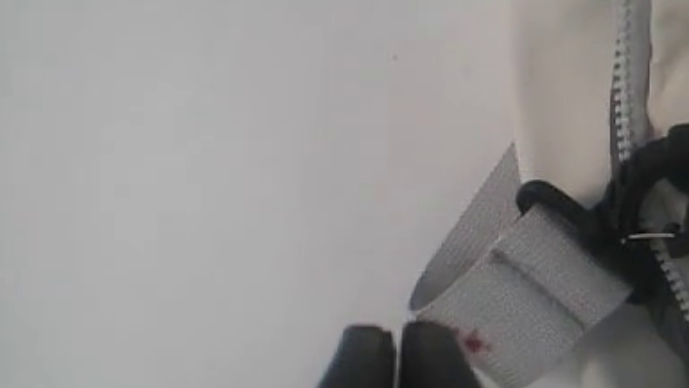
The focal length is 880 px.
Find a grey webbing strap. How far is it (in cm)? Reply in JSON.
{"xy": [508, 281], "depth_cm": 26.8}
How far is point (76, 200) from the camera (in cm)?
31.8
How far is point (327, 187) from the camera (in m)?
0.312
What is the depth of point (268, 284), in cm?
31.1
